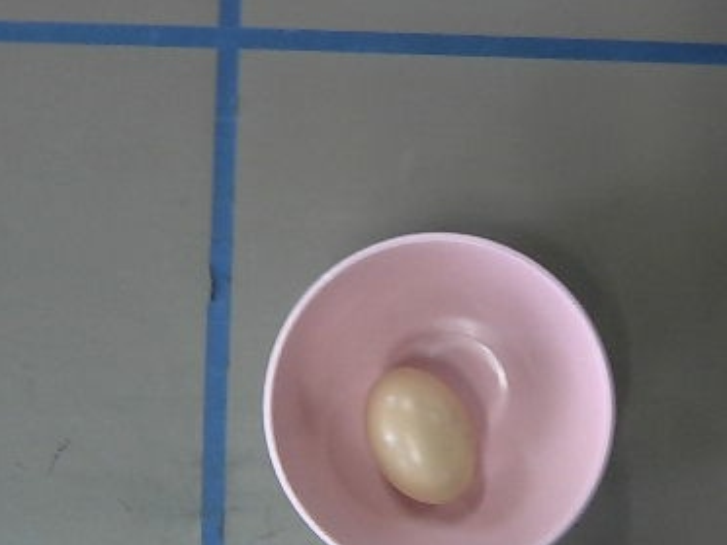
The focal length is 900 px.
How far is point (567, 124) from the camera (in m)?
0.410
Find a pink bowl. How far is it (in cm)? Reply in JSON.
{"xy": [456, 305], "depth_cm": 39.6}
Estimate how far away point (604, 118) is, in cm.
41.0
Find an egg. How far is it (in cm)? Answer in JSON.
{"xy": [421, 432], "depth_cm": 37.3}
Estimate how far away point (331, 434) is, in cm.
38.7
